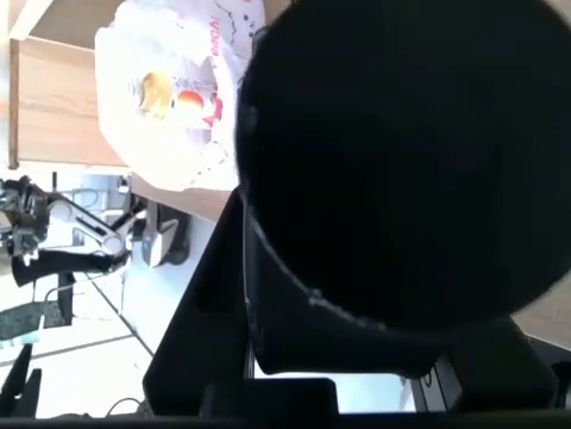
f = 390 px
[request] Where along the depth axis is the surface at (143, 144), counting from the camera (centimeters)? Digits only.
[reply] 62.9
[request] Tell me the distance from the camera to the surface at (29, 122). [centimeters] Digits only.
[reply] 86.5
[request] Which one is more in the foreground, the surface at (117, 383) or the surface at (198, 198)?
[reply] surface at (198, 198)
